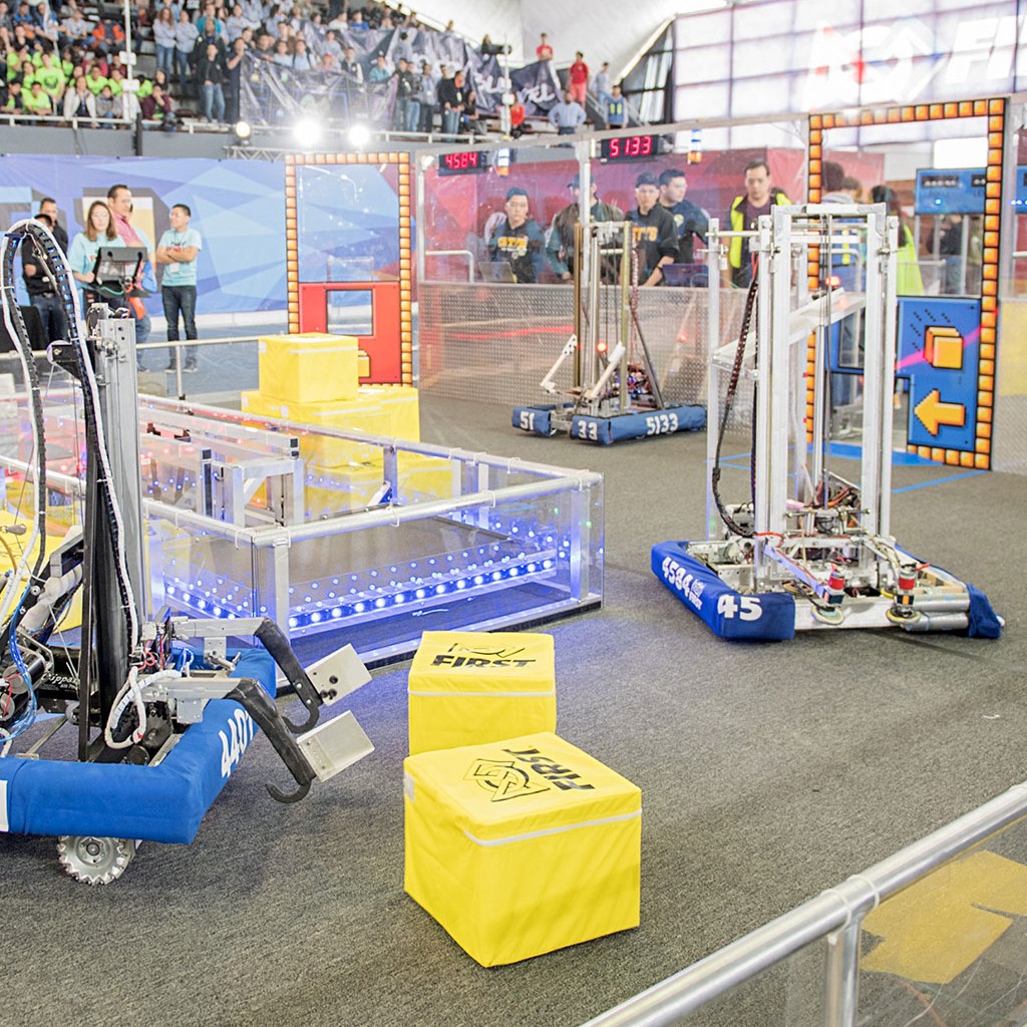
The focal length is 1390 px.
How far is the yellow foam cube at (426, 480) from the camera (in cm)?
708.2
